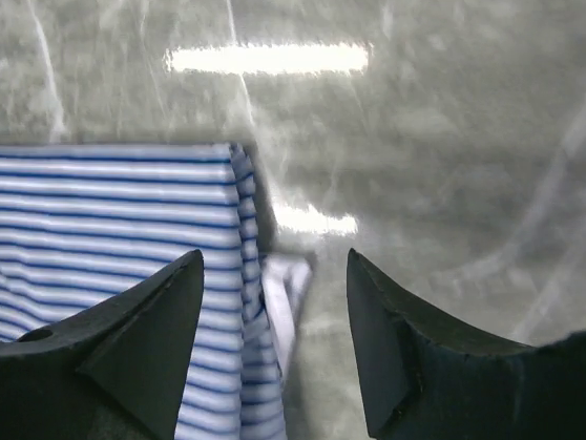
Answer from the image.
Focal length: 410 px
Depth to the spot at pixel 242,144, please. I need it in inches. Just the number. 7.4
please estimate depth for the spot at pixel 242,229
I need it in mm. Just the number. 193
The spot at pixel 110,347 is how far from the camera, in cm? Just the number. 7.3
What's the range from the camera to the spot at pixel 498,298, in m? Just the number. 0.175
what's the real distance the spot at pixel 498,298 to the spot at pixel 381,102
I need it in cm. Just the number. 9.6
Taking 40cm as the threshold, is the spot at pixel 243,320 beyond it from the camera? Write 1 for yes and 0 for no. 0
